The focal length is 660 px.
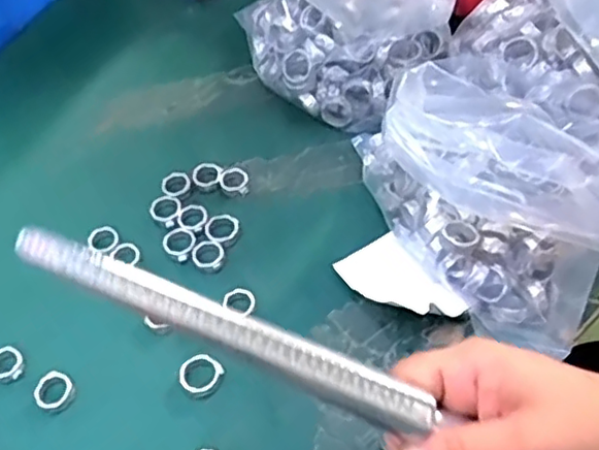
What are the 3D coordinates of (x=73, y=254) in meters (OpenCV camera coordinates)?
(-0.083, 0.011, 0.239)

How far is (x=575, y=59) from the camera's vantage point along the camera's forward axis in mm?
419

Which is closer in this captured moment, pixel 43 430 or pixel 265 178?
pixel 43 430

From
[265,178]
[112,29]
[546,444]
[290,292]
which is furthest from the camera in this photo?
[112,29]

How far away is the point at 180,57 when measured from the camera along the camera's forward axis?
55.5cm

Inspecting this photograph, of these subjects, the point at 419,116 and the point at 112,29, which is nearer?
the point at 419,116

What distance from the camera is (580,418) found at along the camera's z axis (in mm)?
273

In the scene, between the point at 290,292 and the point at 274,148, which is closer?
the point at 290,292

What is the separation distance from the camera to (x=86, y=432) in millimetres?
368

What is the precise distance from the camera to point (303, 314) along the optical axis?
404 millimetres

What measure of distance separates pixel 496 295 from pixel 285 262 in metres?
0.130

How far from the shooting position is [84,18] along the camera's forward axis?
1.954ft

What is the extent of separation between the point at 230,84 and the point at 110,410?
0.877 ft

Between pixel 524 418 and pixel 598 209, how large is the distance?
124mm

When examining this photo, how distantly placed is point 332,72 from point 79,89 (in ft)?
0.715

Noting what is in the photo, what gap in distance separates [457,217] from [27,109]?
36.2cm

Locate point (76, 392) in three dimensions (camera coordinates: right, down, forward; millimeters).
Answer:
(-130, 98, 380)

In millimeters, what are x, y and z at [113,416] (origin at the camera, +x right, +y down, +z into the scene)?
(-106, 109, 372)

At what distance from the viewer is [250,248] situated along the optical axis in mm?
435

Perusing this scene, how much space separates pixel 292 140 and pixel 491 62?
0.148 meters

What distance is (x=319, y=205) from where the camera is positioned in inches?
17.89

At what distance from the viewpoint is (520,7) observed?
0.438 metres

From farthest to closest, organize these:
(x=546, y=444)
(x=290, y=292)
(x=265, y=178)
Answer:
(x=265, y=178), (x=290, y=292), (x=546, y=444)
